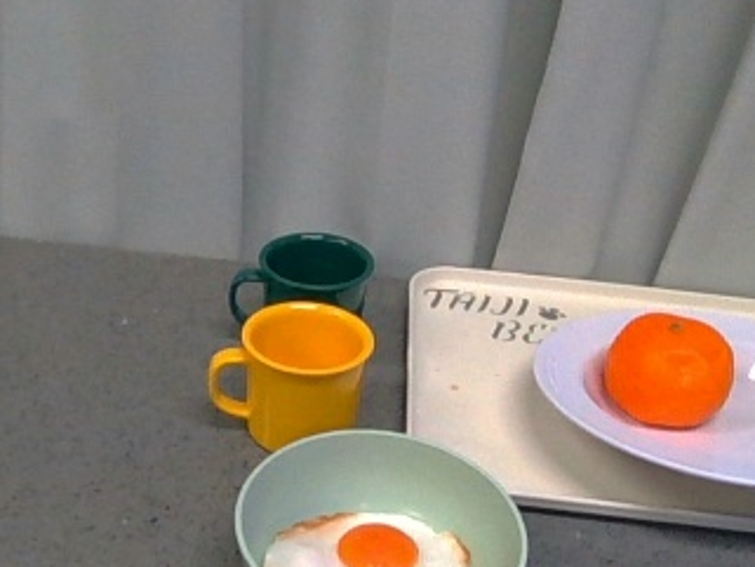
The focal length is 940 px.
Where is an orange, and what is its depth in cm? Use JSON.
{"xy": [666, 372], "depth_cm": 55.0}
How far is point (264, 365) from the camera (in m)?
0.524
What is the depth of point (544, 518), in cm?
53.0
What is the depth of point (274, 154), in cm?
72.8
